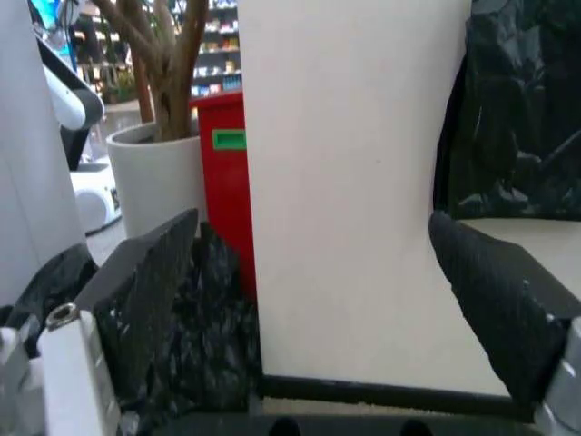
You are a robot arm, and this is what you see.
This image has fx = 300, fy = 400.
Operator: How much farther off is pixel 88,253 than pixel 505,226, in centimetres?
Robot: 27.3 cm
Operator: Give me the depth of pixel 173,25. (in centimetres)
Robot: 95.9 cm
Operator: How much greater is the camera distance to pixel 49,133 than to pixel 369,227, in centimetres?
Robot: 15.4 cm
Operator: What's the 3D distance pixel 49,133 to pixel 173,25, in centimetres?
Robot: 43.8 cm
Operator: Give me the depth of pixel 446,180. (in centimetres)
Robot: 54.6 cm
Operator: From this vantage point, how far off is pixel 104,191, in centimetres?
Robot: 153.0 cm
